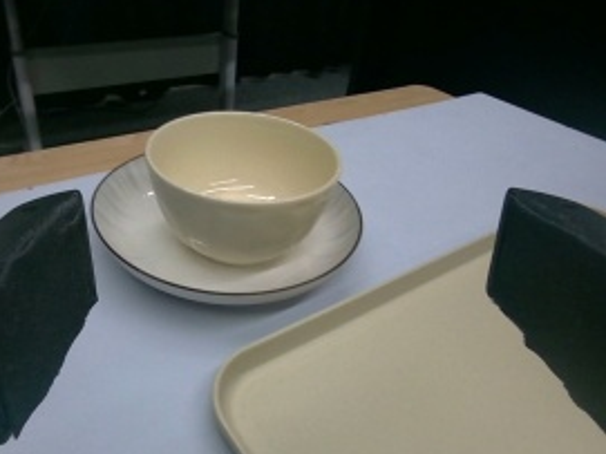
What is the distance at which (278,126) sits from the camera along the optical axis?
34.7 cm

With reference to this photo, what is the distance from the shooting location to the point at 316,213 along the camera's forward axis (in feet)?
0.943

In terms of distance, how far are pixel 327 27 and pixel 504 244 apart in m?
2.735

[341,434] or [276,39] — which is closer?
[341,434]

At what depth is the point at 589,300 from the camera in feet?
0.259

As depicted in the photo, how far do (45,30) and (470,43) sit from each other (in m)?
1.468

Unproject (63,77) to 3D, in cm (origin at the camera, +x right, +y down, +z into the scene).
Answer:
(-79.9, -50.1, 156.2)

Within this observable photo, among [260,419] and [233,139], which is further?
[233,139]

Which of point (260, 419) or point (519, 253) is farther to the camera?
point (260, 419)

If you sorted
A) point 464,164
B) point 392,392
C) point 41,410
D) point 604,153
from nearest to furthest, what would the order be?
1. point 41,410
2. point 392,392
3. point 464,164
4. point 604,153

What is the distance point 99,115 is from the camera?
6.511 ft

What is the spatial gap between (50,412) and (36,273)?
179 mm

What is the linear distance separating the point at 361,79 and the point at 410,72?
23.0cm

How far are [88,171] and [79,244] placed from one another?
1.263ft

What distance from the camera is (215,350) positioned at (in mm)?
262

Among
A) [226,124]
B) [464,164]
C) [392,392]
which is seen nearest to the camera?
[392,392]

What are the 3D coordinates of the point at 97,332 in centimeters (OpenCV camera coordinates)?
(-11.4, 5.8, 25.7)

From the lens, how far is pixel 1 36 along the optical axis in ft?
4.735

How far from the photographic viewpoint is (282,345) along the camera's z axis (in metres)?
0.261

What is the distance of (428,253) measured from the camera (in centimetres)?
36.8

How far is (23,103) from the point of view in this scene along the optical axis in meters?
1.456

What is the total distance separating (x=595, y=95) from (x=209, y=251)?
0.950 metres

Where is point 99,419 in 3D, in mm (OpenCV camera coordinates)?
(-94, 89, 215)
